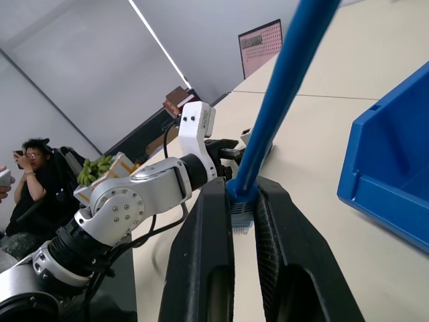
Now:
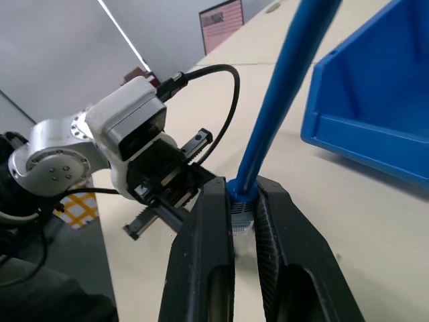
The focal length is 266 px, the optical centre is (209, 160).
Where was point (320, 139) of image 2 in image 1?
[358, 202]
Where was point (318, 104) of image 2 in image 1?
[357, 163]
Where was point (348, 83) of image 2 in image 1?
[393, 140]
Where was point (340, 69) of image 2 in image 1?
[384, 126]
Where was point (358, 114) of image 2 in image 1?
[406, 172]
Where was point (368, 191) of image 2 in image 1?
[418, 270]
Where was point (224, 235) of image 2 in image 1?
on the gripper
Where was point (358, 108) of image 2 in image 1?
[406, 165]
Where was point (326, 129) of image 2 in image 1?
[366, 192]
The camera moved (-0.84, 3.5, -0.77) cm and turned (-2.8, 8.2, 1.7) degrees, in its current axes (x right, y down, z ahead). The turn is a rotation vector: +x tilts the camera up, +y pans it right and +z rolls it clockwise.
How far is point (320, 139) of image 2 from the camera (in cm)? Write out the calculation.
Match in image 1: (358, 202)
Lens distortion: small
With the camera's turn undone = (358, 202) rotated by (2.8, -8.2, -1.7) degrees = (312, 183)
Shift in y = 183 - 139 = 44 px
Pixels from centre = 183 - 160 = 23 px
Depth = (focal length × move down - pixels from centre × move ahead) / shift = (266 × 3.5 - 23 × (-0.77)) / 44 = (931 - (-17.71)) / 44 = 948.71 / 44 = 21.6 cm
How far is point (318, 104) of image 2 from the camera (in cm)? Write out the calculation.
Match in image 1: (357, 163)
Lens distortion: small
With the camera's turn undone = (357, 163) rotated by (2.8, -8.2, -1.7) degrees = (310, 147)
Shift in y = 147 - 104 = 43 px
Pixels from centre = 147 - 160 = -13 px
Depth = (focal length × move down - pixels from centre × move ahead) / shift = (266 × 3.5 - (-13) × (-0.77)) / 43 = (931 - 10.01) / 43 = 920.99 / 43 = 21.4 cm
